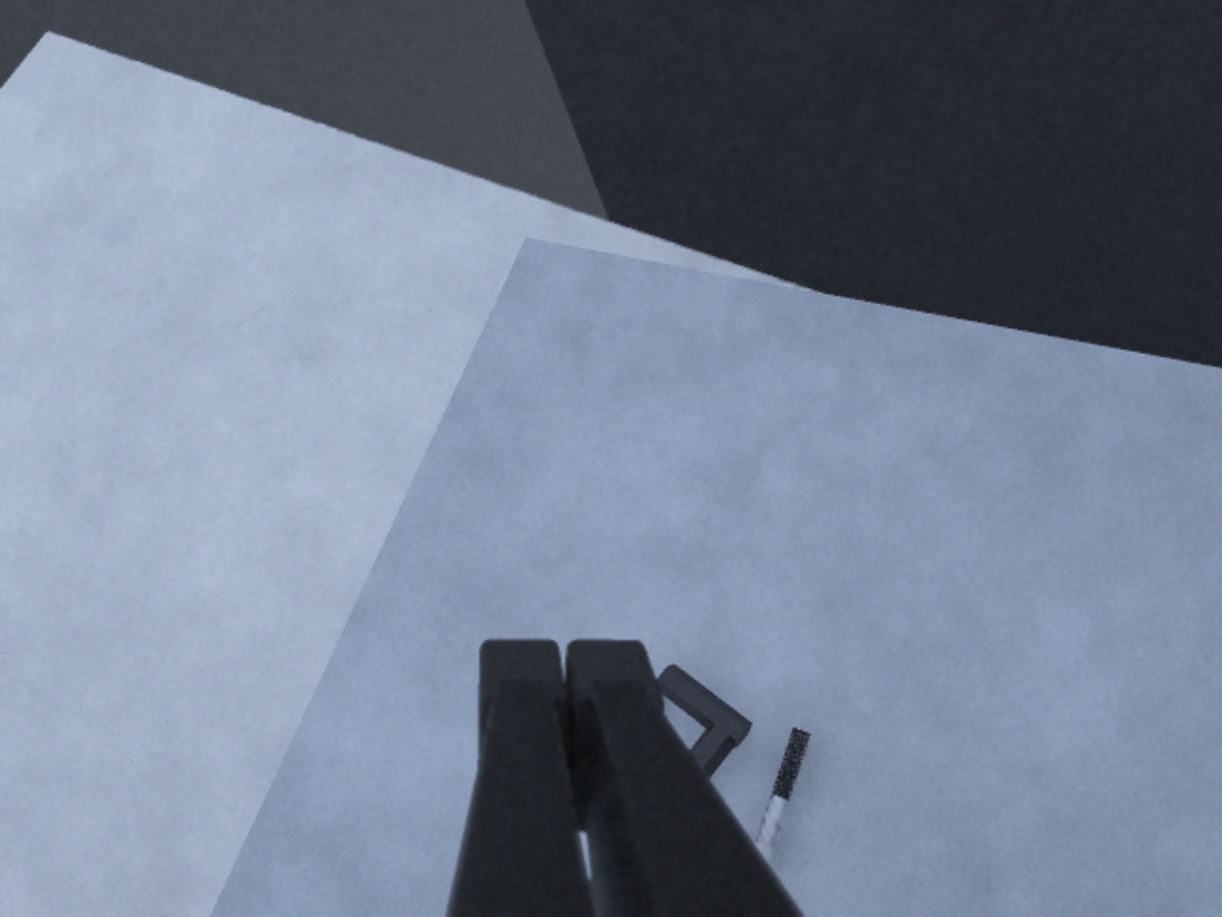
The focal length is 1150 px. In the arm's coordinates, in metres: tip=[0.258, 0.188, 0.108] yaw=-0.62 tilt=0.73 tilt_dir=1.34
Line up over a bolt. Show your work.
Bolt: pixel (781, 797)
Where the gripper would land, going straight down: (750, 868)
Offset right in the image ~ 0.011 m
Offset up in the image ~ 0.018 m
Image right, in the arm's axes = (cos(yaw), sin(yaw)) = (cos(-0.62), sin(-0.62)) = (0.814, -0.581)
Image up, in the arm's axes = (-sin(yaw), cos(yaw)) = (0.581, 0.814)
Move = offset right * image right + offset up * image up = 0.011 * (0.814, -0.581) + 0.018 * (0.581, 0.814) = (0.019, 0.008) m
Target = tip + move = (0.258, 0.188) + (0.019, 0.008) = (0.277, 0.196) m
Distance to move = sqrt(0.019**2 + 0.008**2) = 0.021 m
Lined up before moving (within 0.02 m)? 0.021 >= 0.02, so no
